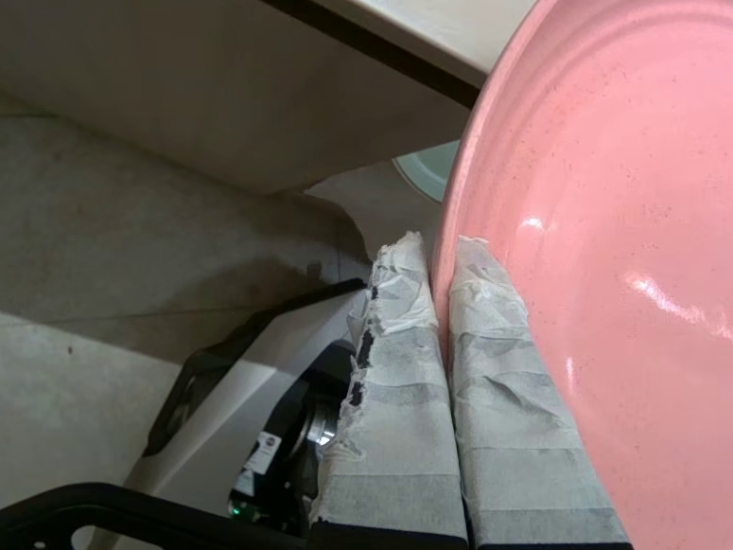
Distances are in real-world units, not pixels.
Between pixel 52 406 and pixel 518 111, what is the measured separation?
1.035 m

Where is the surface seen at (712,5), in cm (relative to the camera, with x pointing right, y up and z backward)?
(9.1, 7.1, -15.9)

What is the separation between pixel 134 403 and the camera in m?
1.035

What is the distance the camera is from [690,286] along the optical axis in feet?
0.548

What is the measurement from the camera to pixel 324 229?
3.668 feet

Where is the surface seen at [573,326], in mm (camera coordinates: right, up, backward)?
(54, -13, -159)

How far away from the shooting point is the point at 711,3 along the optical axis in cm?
15.9

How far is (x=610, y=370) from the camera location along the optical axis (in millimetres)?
161

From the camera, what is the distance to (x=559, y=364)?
157mm

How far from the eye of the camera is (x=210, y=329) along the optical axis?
106.3cm

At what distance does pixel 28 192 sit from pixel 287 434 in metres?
0.537

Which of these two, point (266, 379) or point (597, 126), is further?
point (266, 379)

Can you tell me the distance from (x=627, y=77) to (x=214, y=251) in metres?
0.952

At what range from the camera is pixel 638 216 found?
0.163 meters

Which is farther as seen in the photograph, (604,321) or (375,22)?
(375,22)

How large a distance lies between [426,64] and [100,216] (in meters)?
0.872

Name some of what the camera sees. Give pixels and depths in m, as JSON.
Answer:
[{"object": "pink plate", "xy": [724, 278], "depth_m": 0.169}]
